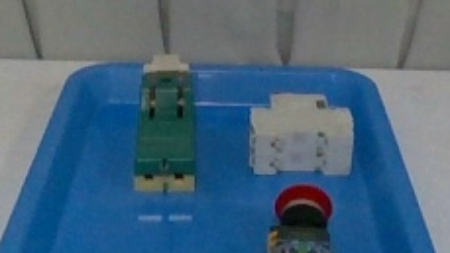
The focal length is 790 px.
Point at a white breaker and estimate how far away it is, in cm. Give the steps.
Position in the image: (301, 132)
Edges: (250, 134), (352, 134)
Span in pixels = 352 - 250 = 102 px
Actual span ≈ 7.6 cm
Depth = focal length × actual span / span in pixels = 790 × 7.6 / 102 = 58.9 cm
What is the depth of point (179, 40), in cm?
73.1
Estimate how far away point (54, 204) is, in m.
0.54
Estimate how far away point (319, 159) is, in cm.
59.1
